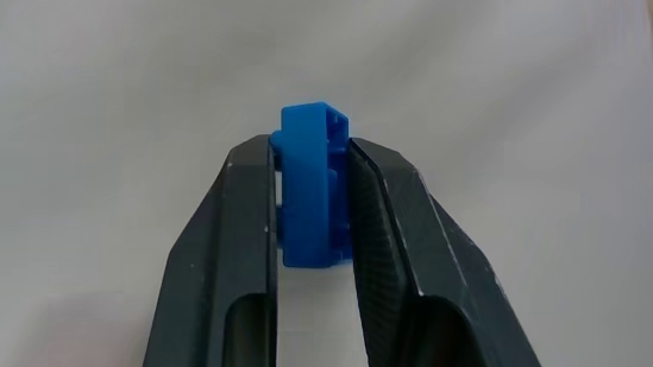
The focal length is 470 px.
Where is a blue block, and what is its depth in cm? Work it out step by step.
Position in the image: (313, 183)
Edges: (309, 104), (313, 267)
Apparent span = √((313 − 309)² + (267 − 104)²) = 163 px
Actual span ≈ 3.1 cm
Distance = focal length × actual span / apparent span = 470 × 3.1 / 163 = 8.9 cm
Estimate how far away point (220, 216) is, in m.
0.069
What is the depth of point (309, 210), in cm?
8.7
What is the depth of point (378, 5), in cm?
12.9
